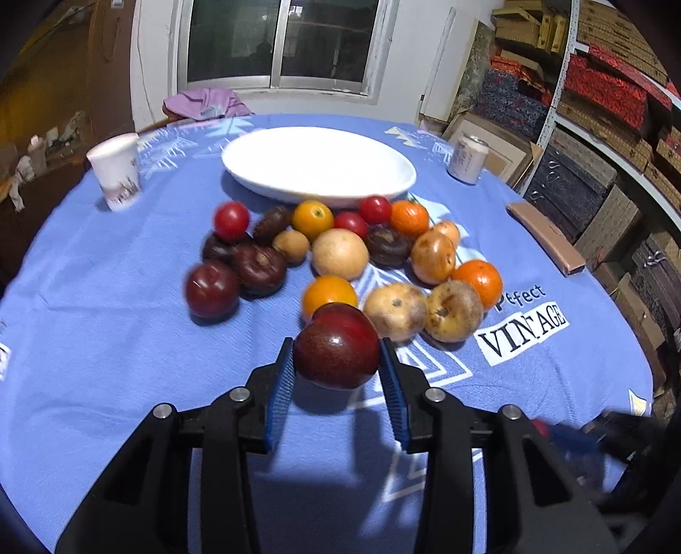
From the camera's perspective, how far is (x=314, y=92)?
1.16 meters

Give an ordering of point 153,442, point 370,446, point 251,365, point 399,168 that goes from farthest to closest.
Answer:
1. point 399,168
2. point 251,365
3. point 370,446
4. point 153,442

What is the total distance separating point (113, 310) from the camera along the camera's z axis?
5.99 inches

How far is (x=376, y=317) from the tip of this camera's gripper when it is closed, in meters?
0.04

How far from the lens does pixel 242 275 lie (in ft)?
0.58

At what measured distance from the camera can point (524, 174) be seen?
0.94 meters

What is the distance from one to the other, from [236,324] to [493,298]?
19.7 centimetres

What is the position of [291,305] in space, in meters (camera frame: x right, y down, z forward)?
(-0.033, 0.018, 0.188)

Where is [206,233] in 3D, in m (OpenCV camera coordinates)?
(-0.125, -0.046, 0.227)

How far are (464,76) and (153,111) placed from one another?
1815 millimetres

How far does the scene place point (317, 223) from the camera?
213 millimetres

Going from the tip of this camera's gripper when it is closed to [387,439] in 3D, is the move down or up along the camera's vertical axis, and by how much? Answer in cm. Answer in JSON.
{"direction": "down", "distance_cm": 5.5}

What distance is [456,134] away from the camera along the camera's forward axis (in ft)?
4.27

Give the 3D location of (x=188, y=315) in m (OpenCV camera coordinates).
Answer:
(-0.106, 0.025, 0.166)

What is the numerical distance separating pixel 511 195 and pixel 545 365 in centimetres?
39.9

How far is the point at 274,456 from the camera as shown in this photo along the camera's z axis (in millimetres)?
114

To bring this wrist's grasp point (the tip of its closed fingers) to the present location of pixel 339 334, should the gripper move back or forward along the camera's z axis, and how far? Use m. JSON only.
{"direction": "back", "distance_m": 0.025}

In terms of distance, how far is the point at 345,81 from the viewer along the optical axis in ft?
3.97

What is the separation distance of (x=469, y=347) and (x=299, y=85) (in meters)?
1.55

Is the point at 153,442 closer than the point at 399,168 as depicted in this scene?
Yes

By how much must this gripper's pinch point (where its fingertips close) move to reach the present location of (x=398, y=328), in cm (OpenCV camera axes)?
(3.9, -0.5, 3.1)

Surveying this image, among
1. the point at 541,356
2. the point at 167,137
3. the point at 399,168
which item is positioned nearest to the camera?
the point at 541,356

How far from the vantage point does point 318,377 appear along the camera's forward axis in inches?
4.16

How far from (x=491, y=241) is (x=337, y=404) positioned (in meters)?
0.28

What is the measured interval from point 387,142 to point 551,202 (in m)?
1.01

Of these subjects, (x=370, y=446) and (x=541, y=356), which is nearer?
(x=370, y=446)

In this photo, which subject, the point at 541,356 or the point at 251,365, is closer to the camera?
the point at 251,365
